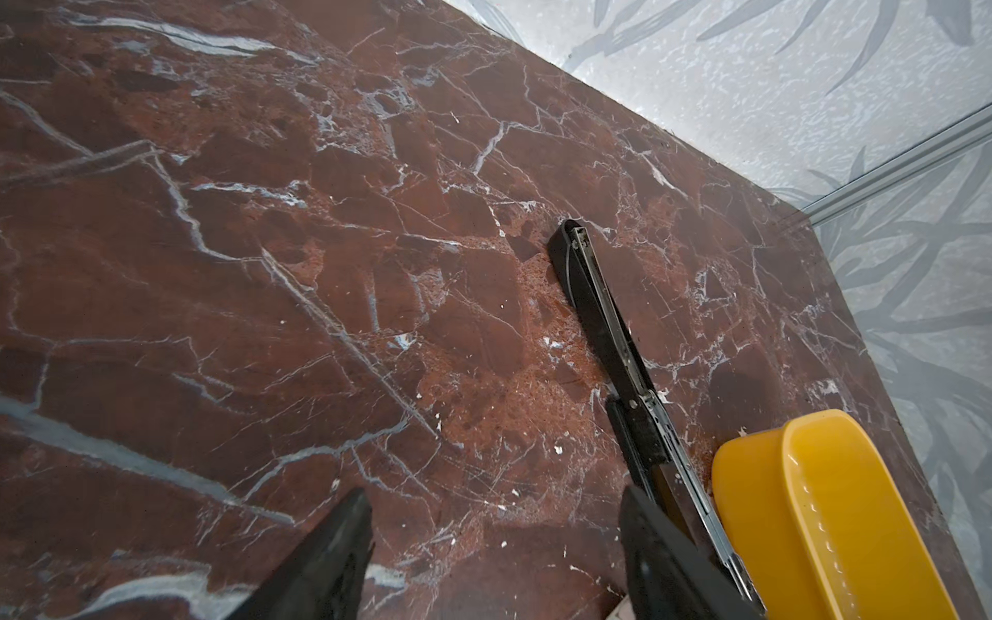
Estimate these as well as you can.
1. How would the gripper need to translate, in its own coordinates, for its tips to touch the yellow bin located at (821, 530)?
The hand-frame displacement from the fingertips to the yellow bin located at (821, 530) is 30.8 cm to the right, 23.1 cm down and 13.8 cm forward.
